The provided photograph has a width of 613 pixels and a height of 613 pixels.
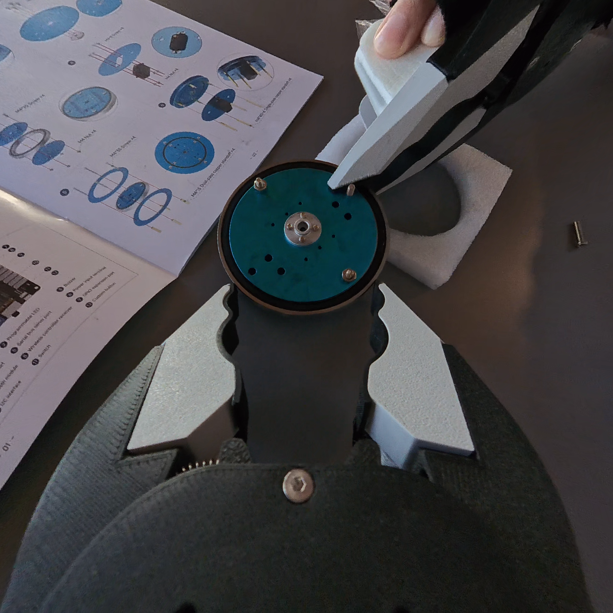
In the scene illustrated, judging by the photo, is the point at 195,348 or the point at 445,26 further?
the point at 445,26

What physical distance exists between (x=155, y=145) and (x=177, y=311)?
0.126 m

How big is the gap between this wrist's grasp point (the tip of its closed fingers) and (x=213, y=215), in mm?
77

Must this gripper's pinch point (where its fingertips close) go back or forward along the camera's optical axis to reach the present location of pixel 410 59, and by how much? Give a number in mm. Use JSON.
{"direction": "back", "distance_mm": 28}

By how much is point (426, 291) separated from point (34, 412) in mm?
215

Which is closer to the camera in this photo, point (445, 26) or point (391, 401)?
point (391, 401)

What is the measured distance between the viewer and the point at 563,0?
0.105 meters

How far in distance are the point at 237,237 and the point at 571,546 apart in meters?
0.149

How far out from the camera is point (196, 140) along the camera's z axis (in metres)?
0.187

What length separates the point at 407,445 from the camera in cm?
6.2

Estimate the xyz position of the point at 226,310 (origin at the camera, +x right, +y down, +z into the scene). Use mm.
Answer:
(-34, 2, 108)

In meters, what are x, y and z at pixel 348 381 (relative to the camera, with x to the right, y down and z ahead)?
(0.024, 0.042, 0.146)

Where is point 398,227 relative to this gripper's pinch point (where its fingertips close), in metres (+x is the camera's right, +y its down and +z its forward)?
(0.066, -0.042, 0.029)

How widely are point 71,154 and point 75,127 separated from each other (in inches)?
0.96

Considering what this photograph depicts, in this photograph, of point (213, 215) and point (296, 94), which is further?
point (296, 94)

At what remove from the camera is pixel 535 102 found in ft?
0.776

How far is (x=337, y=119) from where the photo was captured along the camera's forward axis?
8.18 inches

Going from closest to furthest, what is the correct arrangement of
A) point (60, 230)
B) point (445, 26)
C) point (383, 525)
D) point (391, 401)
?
point (383, 525) < point (391, 401) < point (445, 26) < point (60, 230)

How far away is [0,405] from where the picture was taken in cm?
11.5

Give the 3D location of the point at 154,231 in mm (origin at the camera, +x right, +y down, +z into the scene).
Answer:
(-95, -47, 161)

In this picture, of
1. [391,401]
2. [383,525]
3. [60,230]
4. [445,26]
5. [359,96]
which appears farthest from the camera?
[359,96]

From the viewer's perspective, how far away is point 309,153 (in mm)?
195

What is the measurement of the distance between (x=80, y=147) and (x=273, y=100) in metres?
0.143

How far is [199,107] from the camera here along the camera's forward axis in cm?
19.7

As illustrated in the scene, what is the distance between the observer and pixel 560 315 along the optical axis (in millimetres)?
171

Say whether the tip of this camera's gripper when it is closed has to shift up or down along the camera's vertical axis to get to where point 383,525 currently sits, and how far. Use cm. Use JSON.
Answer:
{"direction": "down", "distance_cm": 5.3}

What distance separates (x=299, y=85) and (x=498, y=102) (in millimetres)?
149
